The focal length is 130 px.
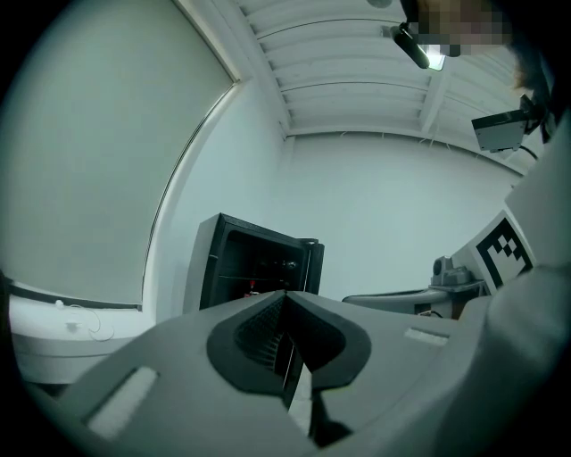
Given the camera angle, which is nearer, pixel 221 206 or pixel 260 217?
pixel 221 206

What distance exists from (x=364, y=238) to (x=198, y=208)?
1422 millimetres

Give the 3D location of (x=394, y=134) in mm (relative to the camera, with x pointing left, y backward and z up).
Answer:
(-1569, -1419, 1338)

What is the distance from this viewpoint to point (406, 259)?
1.051m

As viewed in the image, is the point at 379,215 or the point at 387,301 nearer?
the point at 387,301

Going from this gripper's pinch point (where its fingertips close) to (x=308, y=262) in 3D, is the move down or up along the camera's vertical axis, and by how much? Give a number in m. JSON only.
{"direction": "down", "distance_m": 0.091}

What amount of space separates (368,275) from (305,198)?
1.061 meters

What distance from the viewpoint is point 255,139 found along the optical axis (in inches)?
47.03

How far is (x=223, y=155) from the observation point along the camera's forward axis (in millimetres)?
857

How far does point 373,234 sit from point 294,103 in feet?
6.410

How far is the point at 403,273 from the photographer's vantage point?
1.026 meters

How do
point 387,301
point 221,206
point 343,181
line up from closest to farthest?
point 387,301
point 221,206
point 343,181

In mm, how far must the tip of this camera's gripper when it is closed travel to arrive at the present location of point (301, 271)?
423

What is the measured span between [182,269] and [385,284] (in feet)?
5.311

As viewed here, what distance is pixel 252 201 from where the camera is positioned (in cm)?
124.7

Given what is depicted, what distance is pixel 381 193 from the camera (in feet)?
4.249

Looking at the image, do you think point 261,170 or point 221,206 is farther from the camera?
point 261,170

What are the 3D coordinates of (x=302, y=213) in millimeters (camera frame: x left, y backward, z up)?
(-170, -1510, 139)

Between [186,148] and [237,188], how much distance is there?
490 millimetres

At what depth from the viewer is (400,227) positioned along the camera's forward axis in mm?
1146

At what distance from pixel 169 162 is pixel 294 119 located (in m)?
1.853

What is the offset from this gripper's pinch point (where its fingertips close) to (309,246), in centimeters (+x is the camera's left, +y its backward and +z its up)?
(-7.9, -41.3, -2.9)

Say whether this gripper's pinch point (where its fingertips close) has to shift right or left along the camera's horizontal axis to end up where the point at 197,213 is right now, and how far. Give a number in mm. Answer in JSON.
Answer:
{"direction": "left", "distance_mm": 539}

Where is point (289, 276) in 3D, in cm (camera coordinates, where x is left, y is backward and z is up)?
(-1.1, -53.6, -20.8)

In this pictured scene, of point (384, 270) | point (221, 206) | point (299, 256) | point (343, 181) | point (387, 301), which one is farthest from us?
point (343, 181)

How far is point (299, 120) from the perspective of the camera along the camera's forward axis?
175.3 cm

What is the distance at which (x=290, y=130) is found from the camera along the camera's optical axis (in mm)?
1793
